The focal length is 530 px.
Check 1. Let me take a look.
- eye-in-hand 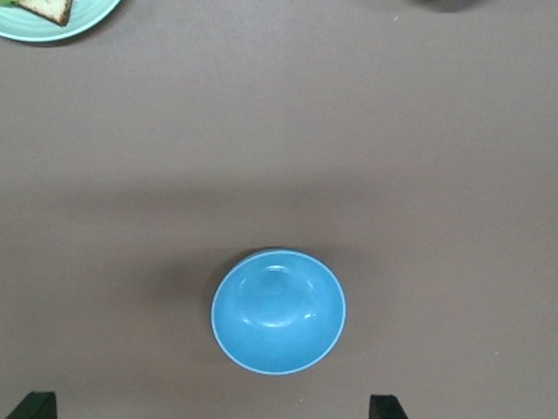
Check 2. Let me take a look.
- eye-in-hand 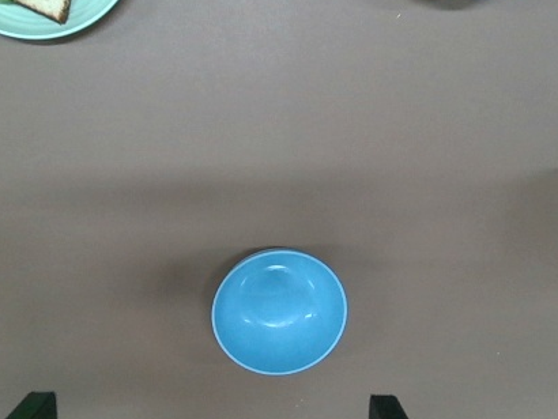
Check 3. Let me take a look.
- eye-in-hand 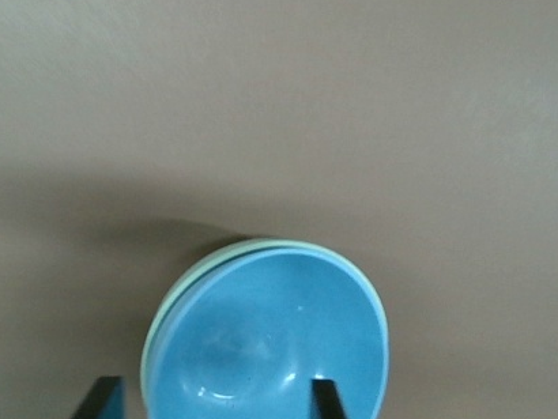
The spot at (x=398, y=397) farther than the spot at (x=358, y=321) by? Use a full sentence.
Relative to the spot at (x=358, y=321), the spot at (x=398, y=397) is further back by 3.3 inches.
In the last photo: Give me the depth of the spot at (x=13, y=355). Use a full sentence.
The scene depth at the spot at (x=13, y=355) is 11.2 inches.
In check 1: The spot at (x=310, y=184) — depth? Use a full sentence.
The distance between the lens and the spot at (x=310, y=184) is 21.7 inches.
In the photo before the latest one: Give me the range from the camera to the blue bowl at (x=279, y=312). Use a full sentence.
The scene depth at the blue bowl at (x=279, y=312) is 22.4 inches.
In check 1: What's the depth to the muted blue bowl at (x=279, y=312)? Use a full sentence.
Seen from the camera, the muted blue bowl at (x=279, y=312) lies at a depth of 22.6 inches.
